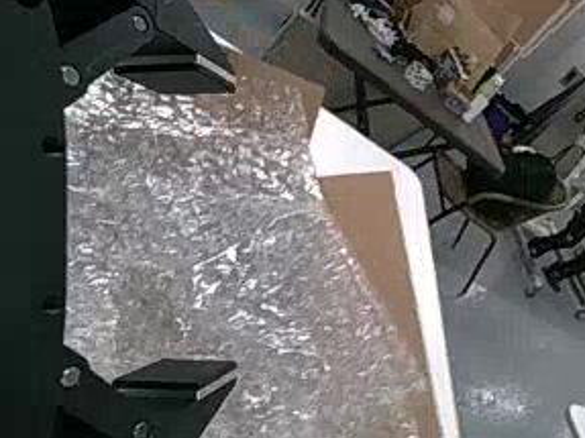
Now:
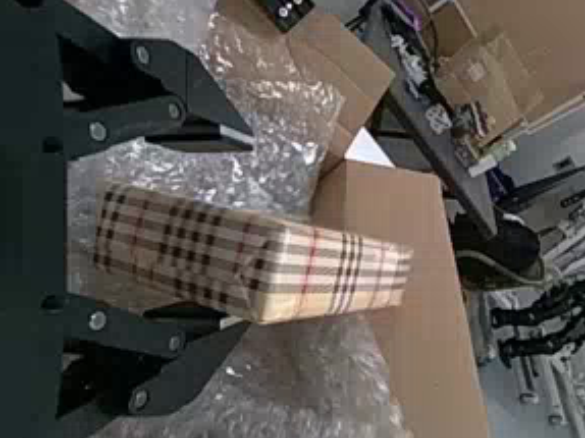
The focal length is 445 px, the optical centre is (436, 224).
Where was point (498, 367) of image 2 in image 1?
[547, 293]
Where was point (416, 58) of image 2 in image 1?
[382, 20]
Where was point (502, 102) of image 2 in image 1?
[480, 37]
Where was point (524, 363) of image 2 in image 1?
[573, 283]
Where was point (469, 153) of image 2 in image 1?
[459, 100]
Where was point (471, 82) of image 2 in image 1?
[445, 27]
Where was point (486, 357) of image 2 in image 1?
[533, 287]
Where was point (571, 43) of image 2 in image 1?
out of view
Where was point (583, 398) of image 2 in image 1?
out of view
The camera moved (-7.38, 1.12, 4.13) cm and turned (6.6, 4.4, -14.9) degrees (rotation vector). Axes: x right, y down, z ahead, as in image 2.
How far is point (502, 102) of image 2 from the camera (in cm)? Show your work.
In image 1: (480, 37)
Lens distortion: small
Corrected for the turn = (480, 37) rotated by (-6.6, -4.4, 14.9) degrees = (483, 108)
Parallax in x = 483 - 502 = -19 px
Pixels from centre = 483 - 436 = 47 px
Depth = (focal length × move right - pixels from centre × move ahead) / parallax = (445 × (-7.38) - 47 × 4.13) / (-19) = (-3284.1 - 194.11) / (-19) = -3478.21 / (-19) = 183.1 cm
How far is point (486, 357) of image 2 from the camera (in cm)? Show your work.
In image 1: (533, 287)
Lens distortion: small
Corrected for the turn = (533, 287) rotated by (-6.6, -4.4, 14.9) degrees = (474, 358)
Parallax in x = 474 - 486 = -12 px
Pixels from centre = 474 - 436 = 38 px
Depth = (focal length × move right - pixels from centre × move ahead) / parallax = (445 × (-7.38) - 38 × 4.13) / (-12) = (-3284.1 - 156.94) / (-12) = -3441.04 / (-12) = 286.8 cm
